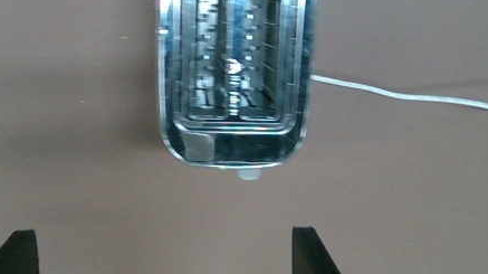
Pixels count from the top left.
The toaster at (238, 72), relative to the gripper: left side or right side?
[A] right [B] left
A
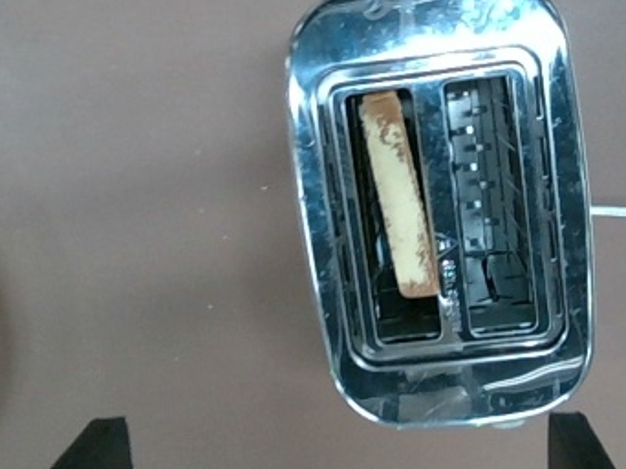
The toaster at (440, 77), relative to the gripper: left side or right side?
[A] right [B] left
A
